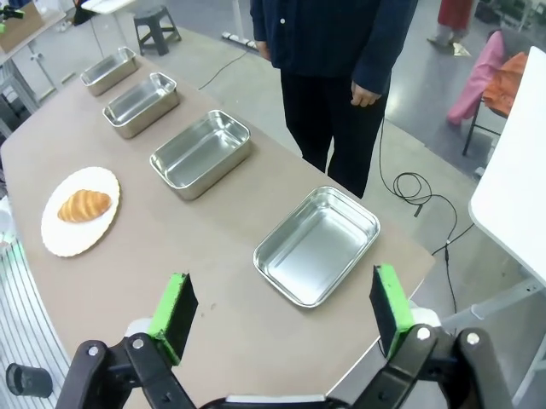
What is the distance between the camera and the surface at (238, 185) (cm)? Just the number.
Answer: 59
How far would I have to move to get from the surface at (238, 75) to the surface at (489, 95) in a straight line (cm)? Just the number.
Answer: 174
Estimate the camera's range to the surface at (102, 153). Use cm. Just the number.
Answer: 67
How much distance separates the camera from the surface at (144, 297) (cm)? Just the number.
Answer: 49
